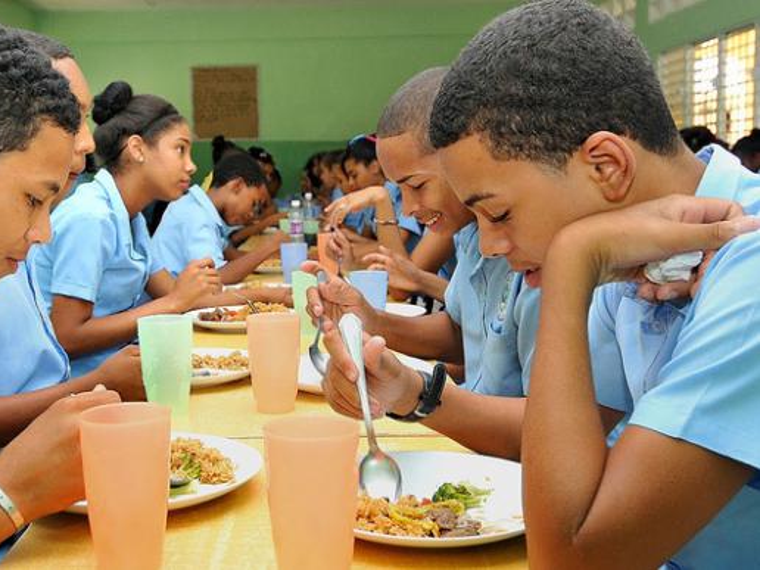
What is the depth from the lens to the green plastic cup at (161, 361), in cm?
139.7
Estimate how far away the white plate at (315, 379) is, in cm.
166.1
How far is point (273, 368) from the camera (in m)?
1.446
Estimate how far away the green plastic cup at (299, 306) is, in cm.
200.0
